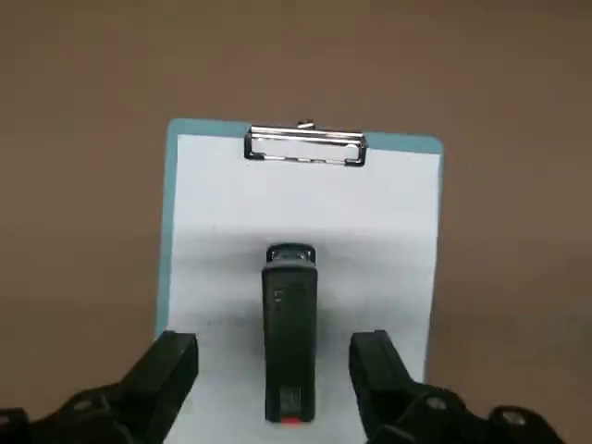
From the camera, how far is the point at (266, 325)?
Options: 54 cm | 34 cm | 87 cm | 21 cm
21 cm
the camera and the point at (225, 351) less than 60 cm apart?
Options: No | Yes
Yes
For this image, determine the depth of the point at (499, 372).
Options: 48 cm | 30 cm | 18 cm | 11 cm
30 cm
